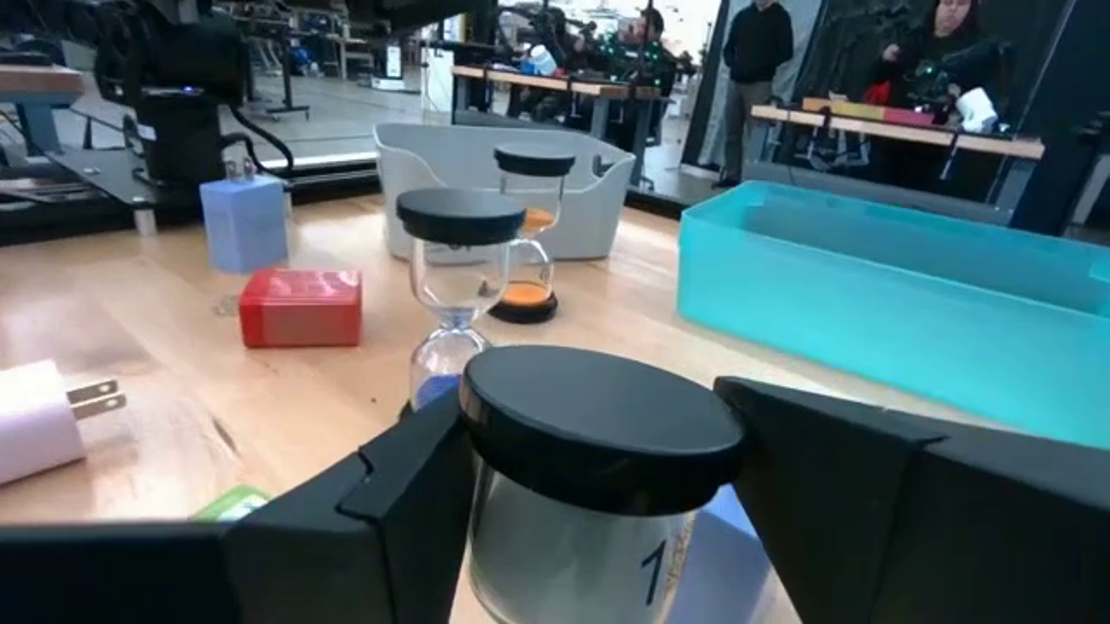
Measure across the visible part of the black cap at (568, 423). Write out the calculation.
Actual size ≈ 4.2 cm
Endpoints: (461, 397), (738, 466)
Size in pixels = √((738 − 461)² + (466 − 397)²) = 285 px
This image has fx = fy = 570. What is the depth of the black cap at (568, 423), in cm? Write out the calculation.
Distance from the camera = focal length × actual size ÷ size in pixels = 570 × 4.2 ÷ 285 = 8.4 cm
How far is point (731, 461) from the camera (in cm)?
7.9
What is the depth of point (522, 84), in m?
3.435
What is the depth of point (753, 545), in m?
0.130
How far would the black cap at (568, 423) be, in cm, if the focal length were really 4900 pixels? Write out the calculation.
Distance from the camera = focal length × actual size ÷ size in pixels = 4900 × 4.2 ÷ 285 = 72.2 cm
